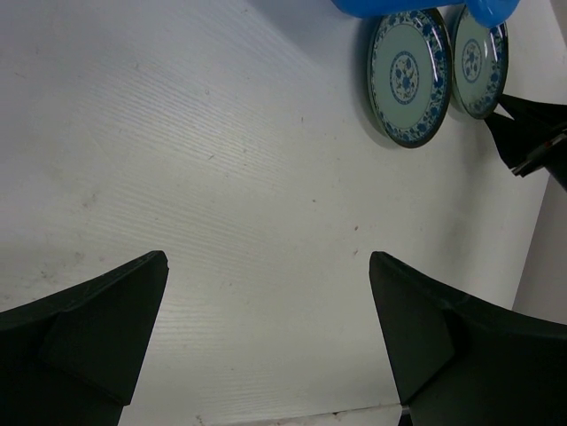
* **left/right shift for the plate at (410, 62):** right by 5 in
